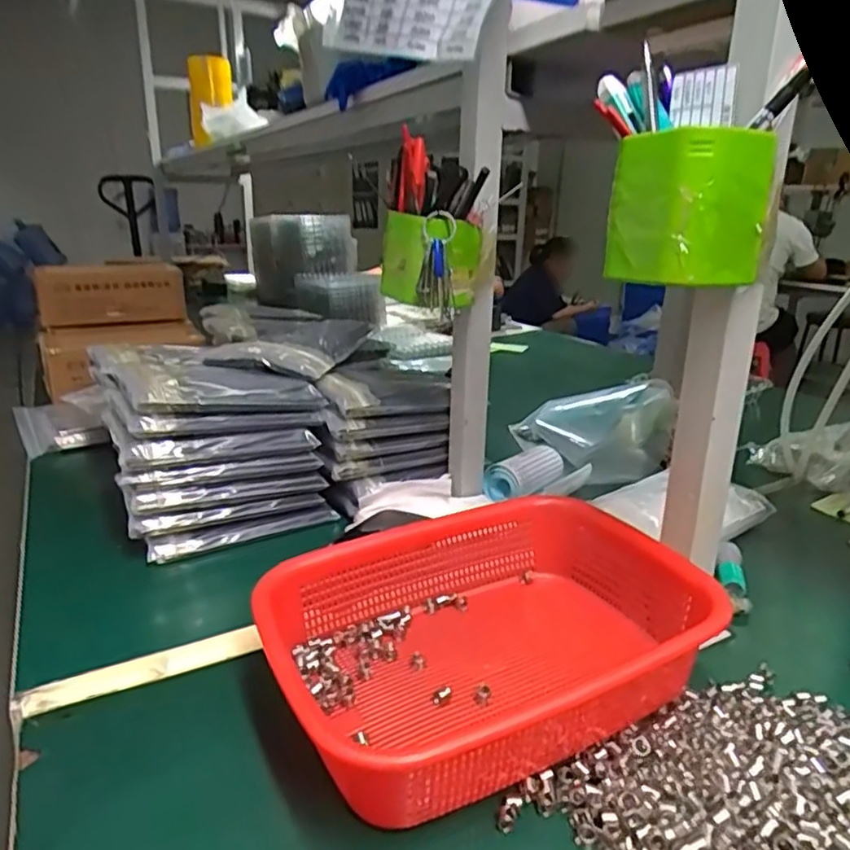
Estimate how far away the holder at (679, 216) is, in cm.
37.5
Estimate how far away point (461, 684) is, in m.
0.406
